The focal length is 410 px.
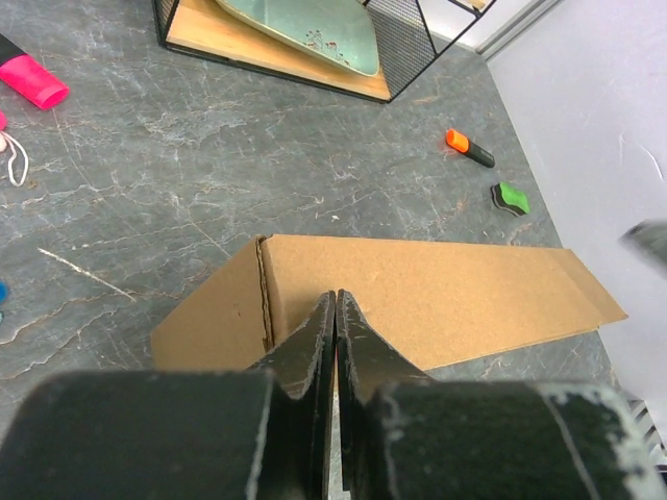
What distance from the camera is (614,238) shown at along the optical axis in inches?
27.35

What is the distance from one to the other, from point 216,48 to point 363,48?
0.194 m

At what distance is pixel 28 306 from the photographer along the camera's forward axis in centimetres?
25.1

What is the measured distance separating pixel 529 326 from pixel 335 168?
28.8cm

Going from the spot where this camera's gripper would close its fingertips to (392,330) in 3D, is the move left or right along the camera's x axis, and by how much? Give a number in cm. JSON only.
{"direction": "right", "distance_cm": 2.2}

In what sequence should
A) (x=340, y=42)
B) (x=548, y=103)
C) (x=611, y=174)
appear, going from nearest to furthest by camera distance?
1. (x=340, y=42)
2. (x=611, y=174)
3. (x=548, y=103)

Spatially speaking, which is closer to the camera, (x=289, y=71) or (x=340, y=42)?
(x=289, y=71)

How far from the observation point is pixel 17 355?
239 millimetres

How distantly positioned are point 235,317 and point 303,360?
8.8 cm

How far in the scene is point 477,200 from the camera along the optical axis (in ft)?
1.992

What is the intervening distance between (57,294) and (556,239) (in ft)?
2.398

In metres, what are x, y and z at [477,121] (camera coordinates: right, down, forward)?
(0.238, -0.223, 0.699)

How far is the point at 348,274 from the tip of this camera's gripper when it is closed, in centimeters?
1.8

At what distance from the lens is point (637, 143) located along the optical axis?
661 millimetres

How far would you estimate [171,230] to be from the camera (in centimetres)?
32.0

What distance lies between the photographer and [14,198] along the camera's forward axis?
10.47 inches

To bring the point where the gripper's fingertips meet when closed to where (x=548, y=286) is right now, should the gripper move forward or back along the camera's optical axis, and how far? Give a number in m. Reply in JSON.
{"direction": "forward", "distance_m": 0.112}

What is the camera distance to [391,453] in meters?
0.031

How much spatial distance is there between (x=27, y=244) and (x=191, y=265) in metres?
0.105

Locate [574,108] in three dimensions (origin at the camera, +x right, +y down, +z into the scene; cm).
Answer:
(42.4, -25.7, 72.8)

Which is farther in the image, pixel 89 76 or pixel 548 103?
pixel 548 103

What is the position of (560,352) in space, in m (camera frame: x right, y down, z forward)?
(0.324, 0.149, 0.594)

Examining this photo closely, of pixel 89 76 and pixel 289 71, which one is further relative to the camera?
pixel 289 71

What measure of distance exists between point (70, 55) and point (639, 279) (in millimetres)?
819

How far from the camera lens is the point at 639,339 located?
0.676 meters

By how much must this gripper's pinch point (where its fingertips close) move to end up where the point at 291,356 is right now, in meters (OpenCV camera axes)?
(-0.009, 0.004, -0.061)

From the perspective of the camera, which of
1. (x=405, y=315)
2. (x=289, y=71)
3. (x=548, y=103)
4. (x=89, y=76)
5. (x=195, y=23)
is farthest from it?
(x=548, y=103)
